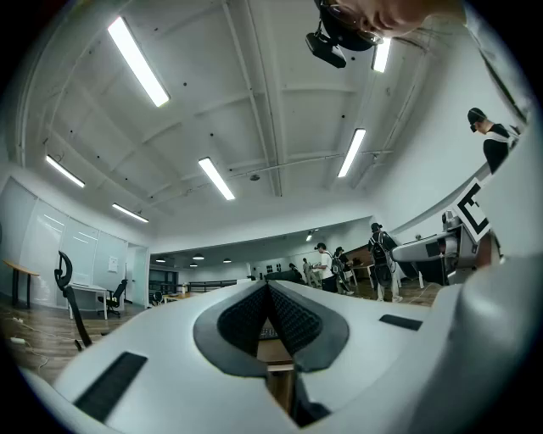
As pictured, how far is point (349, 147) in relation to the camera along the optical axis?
6.743ft

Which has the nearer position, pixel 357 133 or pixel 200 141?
pixel 357 133

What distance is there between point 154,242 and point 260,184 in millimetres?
5059

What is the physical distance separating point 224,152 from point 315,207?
3077mm

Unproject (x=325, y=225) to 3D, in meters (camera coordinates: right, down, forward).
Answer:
(1.709, 0.236, 3.713)

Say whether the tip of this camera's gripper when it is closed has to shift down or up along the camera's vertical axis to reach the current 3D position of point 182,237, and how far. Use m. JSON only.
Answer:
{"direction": "down", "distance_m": 0.712}

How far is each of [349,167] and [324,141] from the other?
2.771ft

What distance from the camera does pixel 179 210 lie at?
463.9 centimetres

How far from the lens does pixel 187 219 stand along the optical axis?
14.615 ft

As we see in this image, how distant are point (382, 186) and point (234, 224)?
4874mm

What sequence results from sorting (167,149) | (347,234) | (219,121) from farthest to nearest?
(347,234)
(167,149)
(219,121)

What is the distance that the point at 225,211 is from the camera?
433.7 centimetres

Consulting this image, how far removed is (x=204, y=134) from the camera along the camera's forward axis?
7.279 feet

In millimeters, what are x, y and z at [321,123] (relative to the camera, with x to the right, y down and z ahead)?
(1093, -1971, 2193)

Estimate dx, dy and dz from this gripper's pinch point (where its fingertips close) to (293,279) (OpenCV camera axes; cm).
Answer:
(34.7, 85.2, 162.1)

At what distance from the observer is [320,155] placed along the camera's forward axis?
299.4cm

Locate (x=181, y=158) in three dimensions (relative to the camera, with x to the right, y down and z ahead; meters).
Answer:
(-2.197, -1.458, 2.630)

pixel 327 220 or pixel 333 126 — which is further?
pixel 327 220

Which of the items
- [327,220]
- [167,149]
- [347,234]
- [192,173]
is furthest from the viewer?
[347,234]

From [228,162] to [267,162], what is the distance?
3.320ft

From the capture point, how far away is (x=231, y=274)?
5.53m

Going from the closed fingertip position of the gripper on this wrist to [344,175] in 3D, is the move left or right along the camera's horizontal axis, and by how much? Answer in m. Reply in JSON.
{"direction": "right", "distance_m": 1.792}

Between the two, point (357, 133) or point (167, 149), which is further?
point (167, 149)

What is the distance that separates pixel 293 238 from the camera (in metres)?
6.17

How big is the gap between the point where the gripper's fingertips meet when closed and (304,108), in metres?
2.86

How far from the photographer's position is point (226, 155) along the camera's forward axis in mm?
2816

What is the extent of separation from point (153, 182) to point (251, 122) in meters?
3.42
